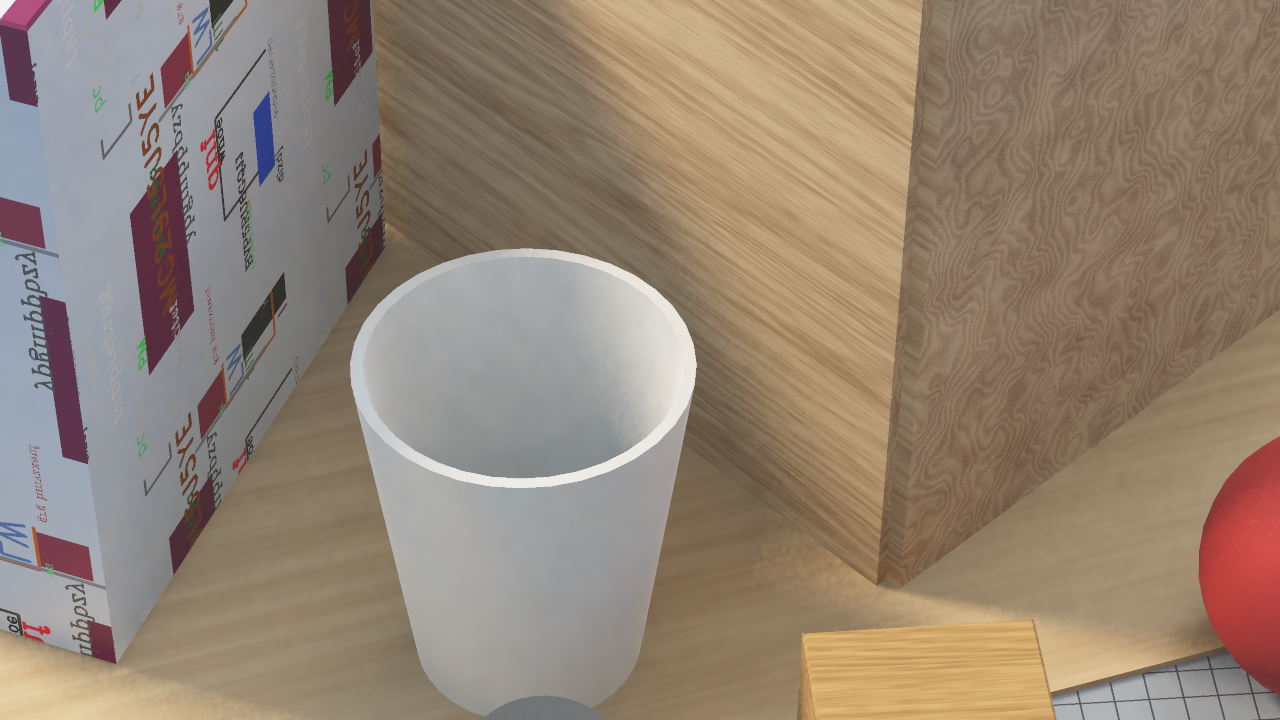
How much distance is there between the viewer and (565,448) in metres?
0.888

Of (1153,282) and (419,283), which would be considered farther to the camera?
(1153,282)

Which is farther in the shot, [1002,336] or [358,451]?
[358,451]

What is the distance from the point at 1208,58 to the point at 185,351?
262mm

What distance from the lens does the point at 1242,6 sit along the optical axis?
876 mm

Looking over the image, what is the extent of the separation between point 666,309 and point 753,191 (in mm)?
41

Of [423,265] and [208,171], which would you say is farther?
[423,265]

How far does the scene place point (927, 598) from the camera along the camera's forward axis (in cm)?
90.5

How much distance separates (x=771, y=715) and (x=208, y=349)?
16.8 cm

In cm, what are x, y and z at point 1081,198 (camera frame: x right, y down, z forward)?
(10.8, -3.9, 86.8)

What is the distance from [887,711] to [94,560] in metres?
0.199

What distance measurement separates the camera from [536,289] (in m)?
0.861

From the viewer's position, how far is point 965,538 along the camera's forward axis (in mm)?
919

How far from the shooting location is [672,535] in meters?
0.920

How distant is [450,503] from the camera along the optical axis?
31.89 inches

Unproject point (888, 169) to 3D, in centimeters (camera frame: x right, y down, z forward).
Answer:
(5.7, -4.4, 81.8)

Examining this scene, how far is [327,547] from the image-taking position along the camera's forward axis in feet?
3.007
